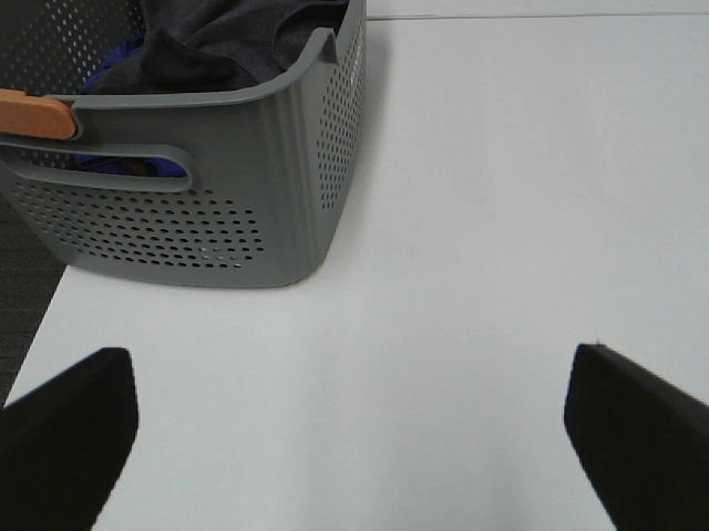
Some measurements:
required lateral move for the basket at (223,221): Left.
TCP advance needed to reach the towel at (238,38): 43.1 centimetres.
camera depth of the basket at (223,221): 36.5 centimetres.
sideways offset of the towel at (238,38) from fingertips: Left 9.7 centimetres.
